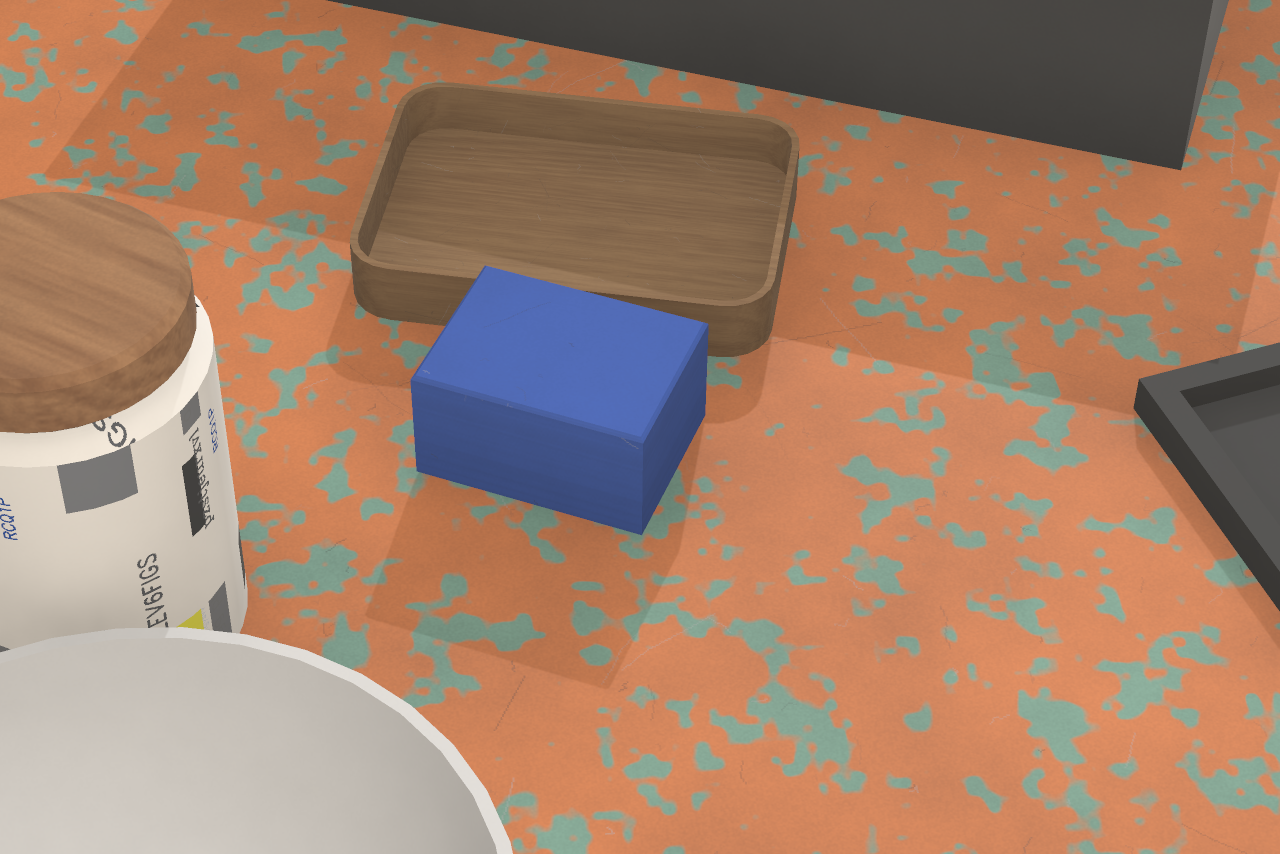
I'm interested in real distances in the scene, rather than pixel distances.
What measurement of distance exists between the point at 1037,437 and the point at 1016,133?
0.121 meters

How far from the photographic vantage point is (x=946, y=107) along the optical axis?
0.766 m

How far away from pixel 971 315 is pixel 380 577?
176 millimetres

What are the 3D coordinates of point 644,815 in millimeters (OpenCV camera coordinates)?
(1, 85, 592)

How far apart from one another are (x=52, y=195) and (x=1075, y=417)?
0.262m

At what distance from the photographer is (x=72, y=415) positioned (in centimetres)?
54.3

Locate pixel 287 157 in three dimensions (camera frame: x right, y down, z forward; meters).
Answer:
(-0.098, -0.075, 0.756)

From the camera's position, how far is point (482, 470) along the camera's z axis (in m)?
0.657

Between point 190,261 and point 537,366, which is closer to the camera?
point 537,366

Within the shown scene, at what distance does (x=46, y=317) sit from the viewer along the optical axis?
54.9cm

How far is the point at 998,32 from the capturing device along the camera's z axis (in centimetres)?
74.3

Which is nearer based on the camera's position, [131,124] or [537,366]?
[537,366]

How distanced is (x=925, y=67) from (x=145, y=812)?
0.318m

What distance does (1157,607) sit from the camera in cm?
63.7

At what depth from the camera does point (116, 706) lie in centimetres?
57.3

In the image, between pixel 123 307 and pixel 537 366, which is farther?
pixel 537 366

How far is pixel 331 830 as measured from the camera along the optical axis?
1.859 ft
